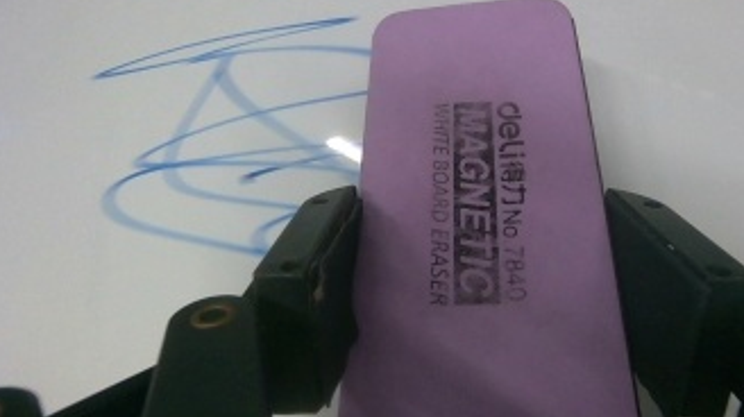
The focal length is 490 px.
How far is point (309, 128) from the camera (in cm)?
15.0
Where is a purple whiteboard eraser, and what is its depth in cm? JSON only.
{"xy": [486, 388], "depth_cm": 7.6}
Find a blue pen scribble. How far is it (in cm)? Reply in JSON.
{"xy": [291, 152], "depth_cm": 14.7}
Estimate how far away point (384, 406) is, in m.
0.08
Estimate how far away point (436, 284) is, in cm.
8.3
